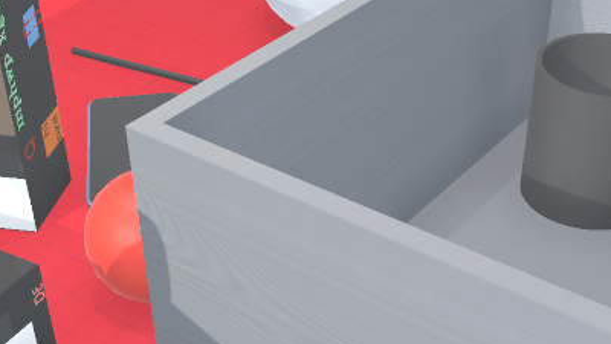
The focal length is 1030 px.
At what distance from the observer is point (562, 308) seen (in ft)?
1.08

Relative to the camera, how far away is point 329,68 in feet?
1.72

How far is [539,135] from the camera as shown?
0.64 m

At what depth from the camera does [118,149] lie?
72.6 centimetres
